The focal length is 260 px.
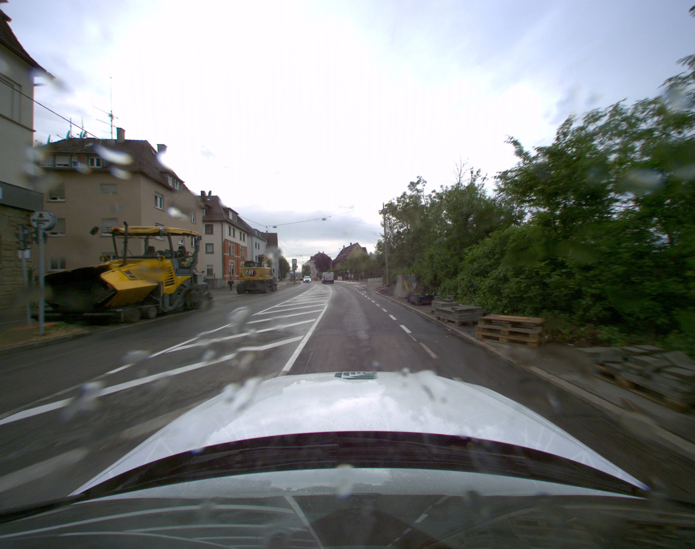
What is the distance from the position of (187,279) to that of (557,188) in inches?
557

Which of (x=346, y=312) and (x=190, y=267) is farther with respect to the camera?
(x=190, y=267)

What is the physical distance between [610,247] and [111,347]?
1046cm

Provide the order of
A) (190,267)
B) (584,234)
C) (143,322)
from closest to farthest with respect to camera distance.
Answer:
(584,234), (143,322), (190,267)

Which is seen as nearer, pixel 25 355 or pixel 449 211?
pixel 25 355

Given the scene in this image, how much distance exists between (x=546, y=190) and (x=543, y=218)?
36.8 inches

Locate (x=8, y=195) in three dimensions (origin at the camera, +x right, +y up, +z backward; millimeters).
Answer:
(-16319, 3635, -12344)

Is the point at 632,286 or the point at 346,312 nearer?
the point at 632,286

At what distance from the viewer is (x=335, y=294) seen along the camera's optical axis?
20662mm

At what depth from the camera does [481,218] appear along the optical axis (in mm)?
13856

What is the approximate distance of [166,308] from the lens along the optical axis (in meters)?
10.9

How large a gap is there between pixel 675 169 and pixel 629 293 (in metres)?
2.19

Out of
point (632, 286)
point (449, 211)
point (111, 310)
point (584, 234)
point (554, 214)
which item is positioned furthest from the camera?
point (449, 211)

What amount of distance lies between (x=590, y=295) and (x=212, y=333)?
8755mm

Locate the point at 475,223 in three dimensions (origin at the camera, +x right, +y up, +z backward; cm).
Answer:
(741, 291, -1569)

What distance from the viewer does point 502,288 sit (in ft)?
24.0

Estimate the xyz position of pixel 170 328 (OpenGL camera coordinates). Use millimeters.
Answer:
(-5560, -1676, -7935)

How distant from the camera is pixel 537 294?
624cm

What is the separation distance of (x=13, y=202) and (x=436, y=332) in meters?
19.9

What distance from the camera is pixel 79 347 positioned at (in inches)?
232

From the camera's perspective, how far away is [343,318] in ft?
29.7

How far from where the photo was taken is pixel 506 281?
741 cm

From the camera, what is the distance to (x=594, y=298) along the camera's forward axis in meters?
5.30
